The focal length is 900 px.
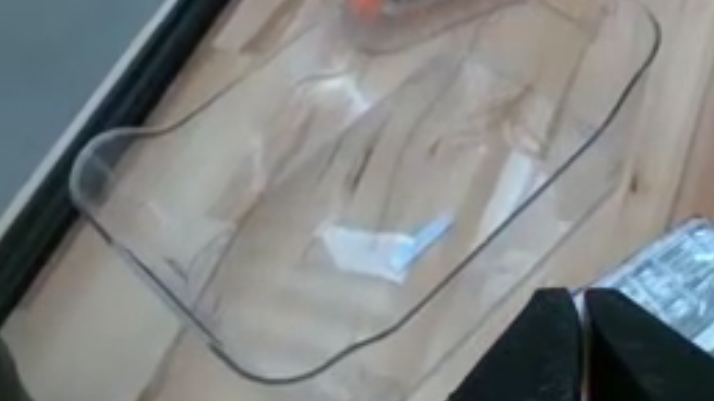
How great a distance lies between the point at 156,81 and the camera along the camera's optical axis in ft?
2.039

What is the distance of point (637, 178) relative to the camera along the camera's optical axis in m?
0.512

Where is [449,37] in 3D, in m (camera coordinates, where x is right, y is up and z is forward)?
(0.065, 0.111, 0.604)

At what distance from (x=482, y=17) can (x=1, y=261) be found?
0.335 meters

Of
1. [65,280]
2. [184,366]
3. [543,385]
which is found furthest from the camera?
[65,280]

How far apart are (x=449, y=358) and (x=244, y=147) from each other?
0.199 metres

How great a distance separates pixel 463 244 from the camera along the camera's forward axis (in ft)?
1.676

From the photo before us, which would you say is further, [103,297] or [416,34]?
[416,34]

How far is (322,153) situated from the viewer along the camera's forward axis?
0.570 m

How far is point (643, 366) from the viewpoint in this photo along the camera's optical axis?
7.9 centimetres

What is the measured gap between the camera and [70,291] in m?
0.548

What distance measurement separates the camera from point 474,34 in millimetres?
602

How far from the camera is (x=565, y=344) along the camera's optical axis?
0.280ft

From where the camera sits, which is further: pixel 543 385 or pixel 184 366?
pixel 184 366

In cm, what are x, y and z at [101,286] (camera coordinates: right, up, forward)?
(-14.4, -4.9, 54.7)

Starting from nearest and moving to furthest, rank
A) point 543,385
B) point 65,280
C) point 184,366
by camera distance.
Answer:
point 543,385 < point 184,366 < point 65,280

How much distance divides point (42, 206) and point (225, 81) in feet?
0.457

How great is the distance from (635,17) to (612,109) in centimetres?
8.3

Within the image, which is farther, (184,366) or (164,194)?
(164,194)

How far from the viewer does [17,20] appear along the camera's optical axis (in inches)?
89.75

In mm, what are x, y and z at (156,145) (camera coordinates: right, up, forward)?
(-125, 36, 600)

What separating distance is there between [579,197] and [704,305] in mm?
116

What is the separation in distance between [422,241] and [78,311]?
0.652 ft
